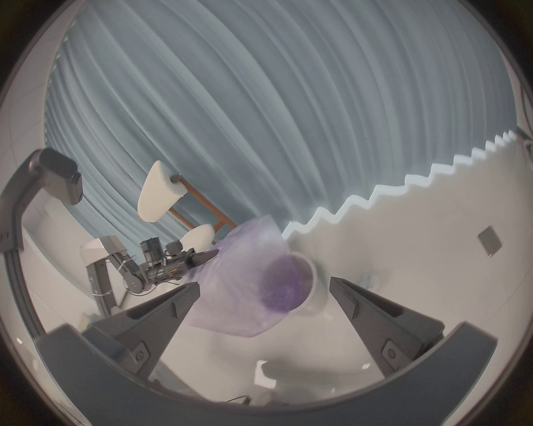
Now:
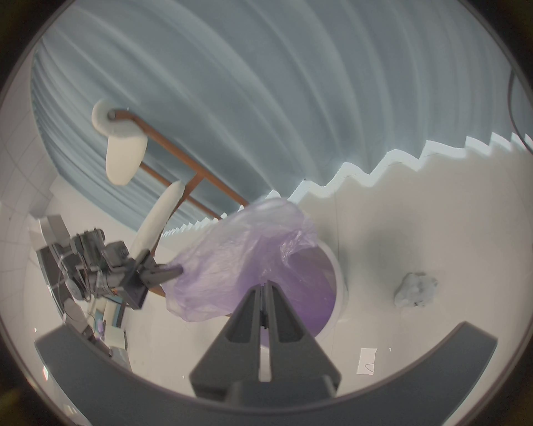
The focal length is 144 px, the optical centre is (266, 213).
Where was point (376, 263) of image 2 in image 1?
[342, 270]
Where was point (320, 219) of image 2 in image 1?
[304, 248]
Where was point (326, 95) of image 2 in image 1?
[303, 171]
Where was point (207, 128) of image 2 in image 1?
[226, 187]
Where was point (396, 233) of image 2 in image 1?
[353, 250]
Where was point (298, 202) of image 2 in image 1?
[288, 237]
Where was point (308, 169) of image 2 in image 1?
[293, 214]
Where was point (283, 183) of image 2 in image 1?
[277, 225]
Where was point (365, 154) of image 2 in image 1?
[329, 204]
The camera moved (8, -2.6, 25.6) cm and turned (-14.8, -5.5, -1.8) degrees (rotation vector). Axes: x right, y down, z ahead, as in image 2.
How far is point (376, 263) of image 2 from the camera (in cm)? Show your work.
Match in image 1: (342, 270)
Lens distortion: too large to triangulate
Depth by eye ≈ 33.7 cm
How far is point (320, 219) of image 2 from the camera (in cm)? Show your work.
Match in image 1: (304, 248)
Lens distortion: small
Without the rotation = (304, 248) rotated by (14.8, 5.5, 1.8) degrees = (317, 212)
Parallax in y = 212 - 219 = -7 px, too small to triangulate
Depth by eye ≈ 52.3 cm
